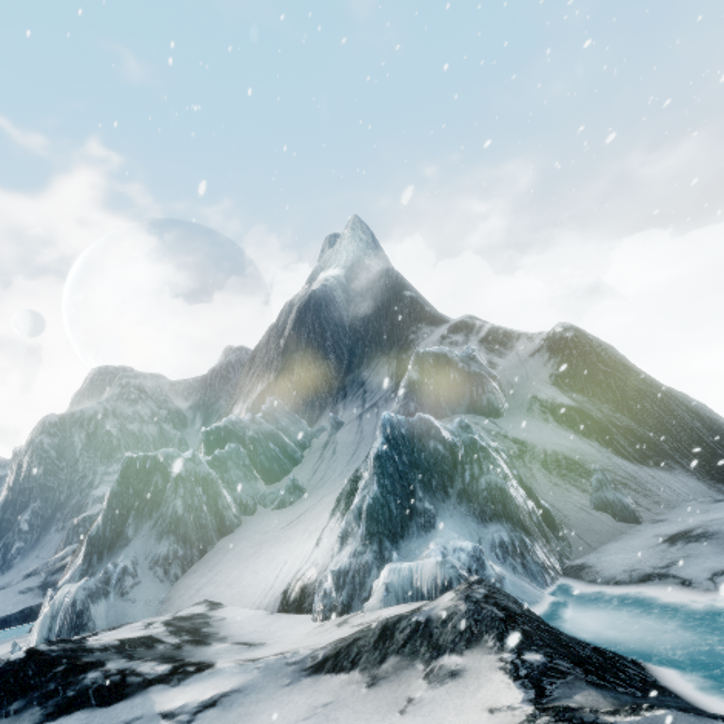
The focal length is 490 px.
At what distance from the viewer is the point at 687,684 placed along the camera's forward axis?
6396mm

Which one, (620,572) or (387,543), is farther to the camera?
(387,543)

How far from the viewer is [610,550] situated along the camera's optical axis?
14.5 metres

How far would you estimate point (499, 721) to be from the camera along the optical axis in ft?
16.2

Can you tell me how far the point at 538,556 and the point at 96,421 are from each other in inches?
2681

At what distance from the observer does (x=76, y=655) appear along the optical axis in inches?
404

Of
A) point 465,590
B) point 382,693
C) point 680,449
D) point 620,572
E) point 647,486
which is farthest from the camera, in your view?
point 680,449

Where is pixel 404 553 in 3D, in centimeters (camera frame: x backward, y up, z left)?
(-1405, -562, -123)

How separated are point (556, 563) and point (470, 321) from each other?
82.1ft

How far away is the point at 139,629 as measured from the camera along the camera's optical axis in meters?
13.1

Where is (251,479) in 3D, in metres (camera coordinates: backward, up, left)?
(-27.80, -6.81, 6.30)

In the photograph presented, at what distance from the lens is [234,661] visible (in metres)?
9.71

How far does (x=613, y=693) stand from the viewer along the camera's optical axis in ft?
18.1

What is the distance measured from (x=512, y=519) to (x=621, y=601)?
4.17 metres

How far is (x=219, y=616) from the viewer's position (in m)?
15.0

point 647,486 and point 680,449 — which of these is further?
point 680,449

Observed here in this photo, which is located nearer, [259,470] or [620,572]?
[620,572]

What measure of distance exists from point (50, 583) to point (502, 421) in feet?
121

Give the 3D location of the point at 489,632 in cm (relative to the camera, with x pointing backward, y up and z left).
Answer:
(-693, -394, -185)

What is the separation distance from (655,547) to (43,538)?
61465 mm

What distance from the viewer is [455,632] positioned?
7.25m

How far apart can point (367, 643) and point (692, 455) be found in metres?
20.2

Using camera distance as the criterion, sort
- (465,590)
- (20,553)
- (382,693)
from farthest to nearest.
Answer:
(20,553) → (465,590) → (382,693)
